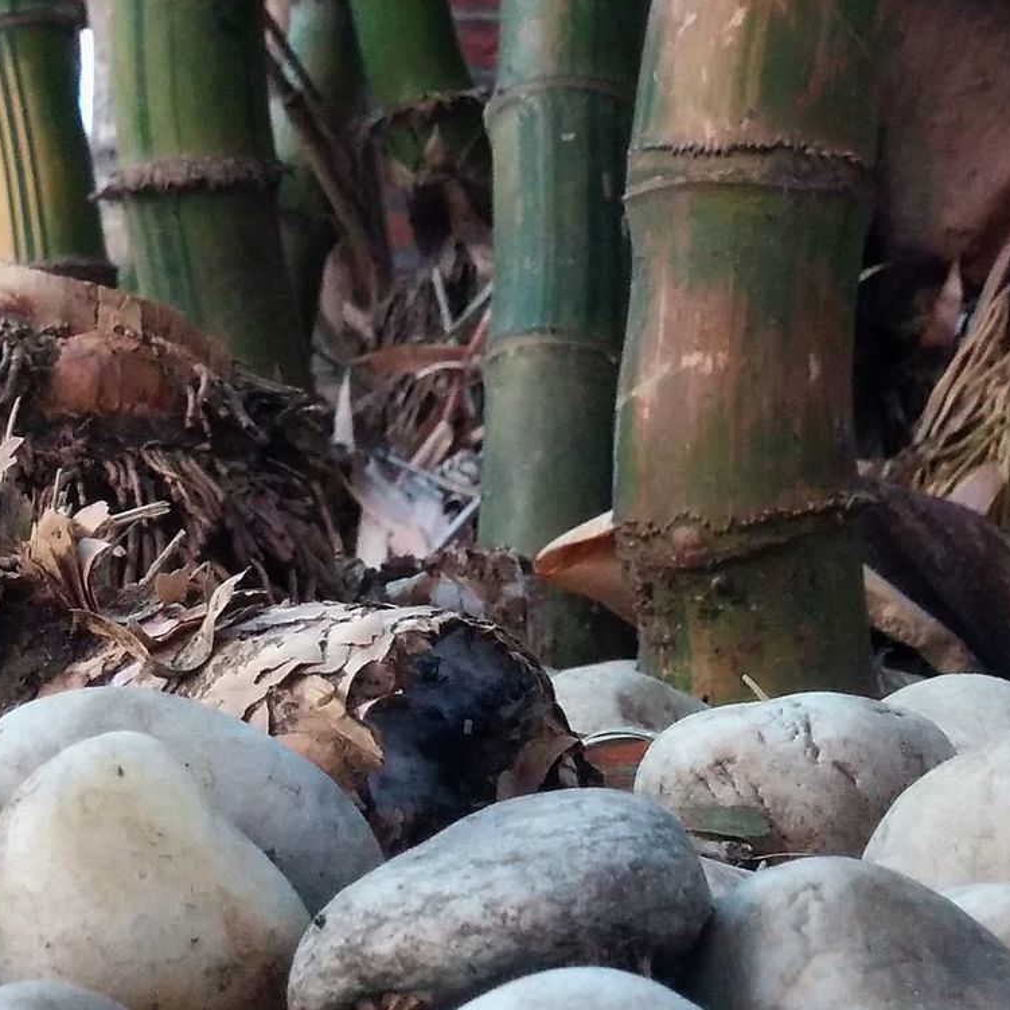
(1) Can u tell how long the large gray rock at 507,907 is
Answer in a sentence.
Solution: From one end to the other, the large gray rock at 507,907 is roughly 0.5 feet.
